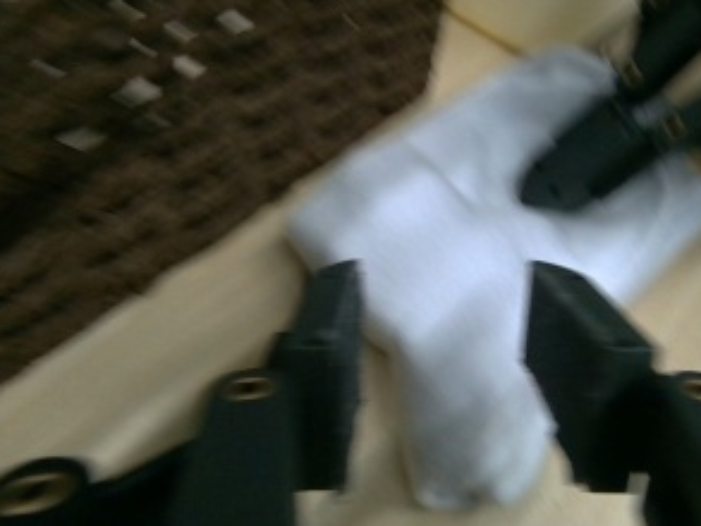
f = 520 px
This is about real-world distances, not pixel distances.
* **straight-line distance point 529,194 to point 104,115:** 0.119 m
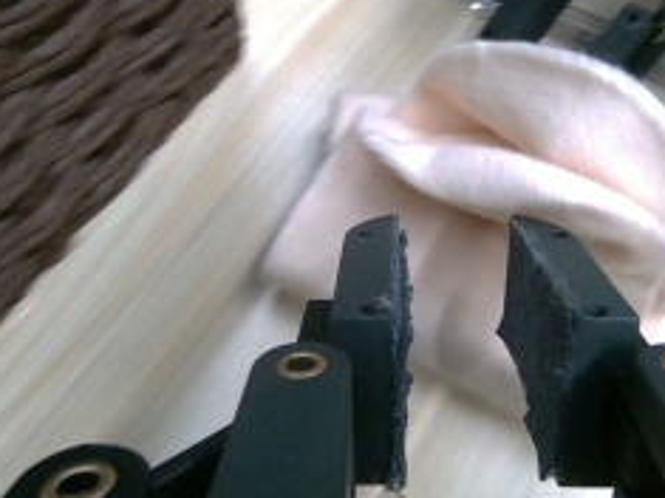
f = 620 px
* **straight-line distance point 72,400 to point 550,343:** 0.113 m
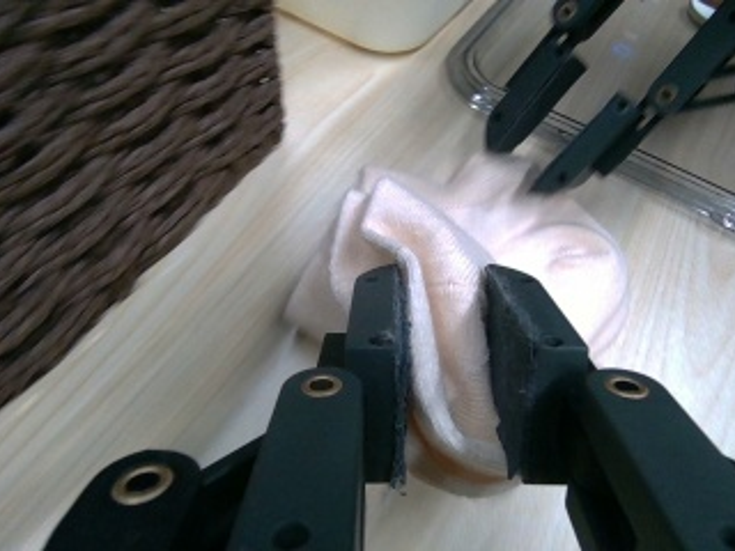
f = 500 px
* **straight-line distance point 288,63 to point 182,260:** 0.106 m
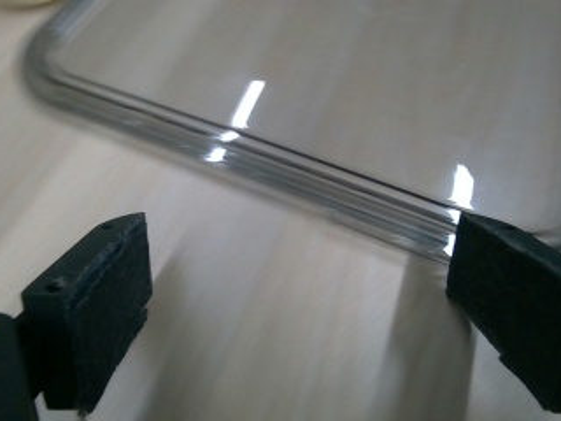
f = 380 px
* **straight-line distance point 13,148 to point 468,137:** 0.151 m
